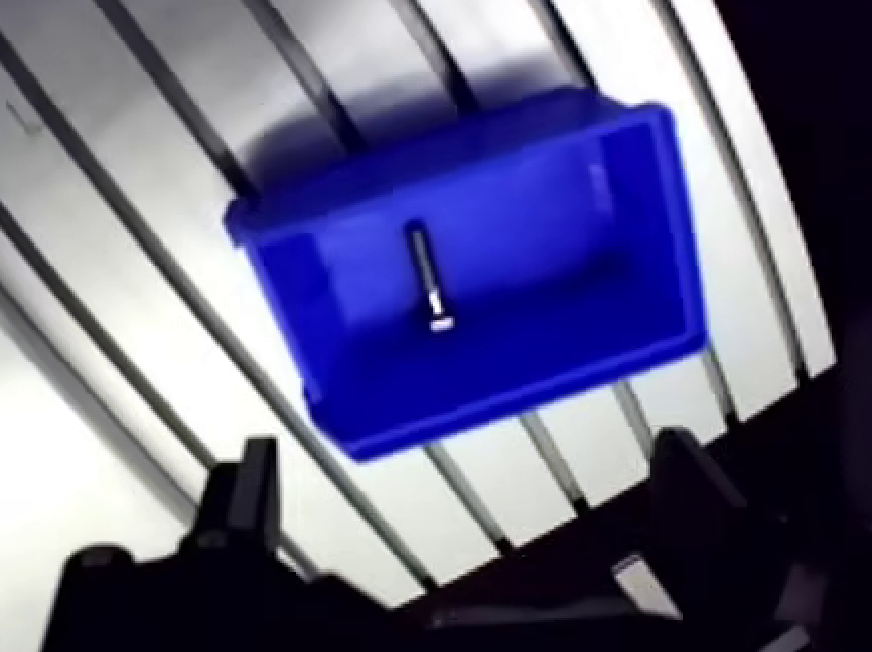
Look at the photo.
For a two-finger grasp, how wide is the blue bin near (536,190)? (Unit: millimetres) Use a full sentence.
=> Width-wise, the blue bin near (536,190) comes in at 115 millimetres.
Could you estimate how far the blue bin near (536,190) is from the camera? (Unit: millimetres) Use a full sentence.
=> Looking through the camera, the blue bin near (536,190) is about 326 millimetres away.
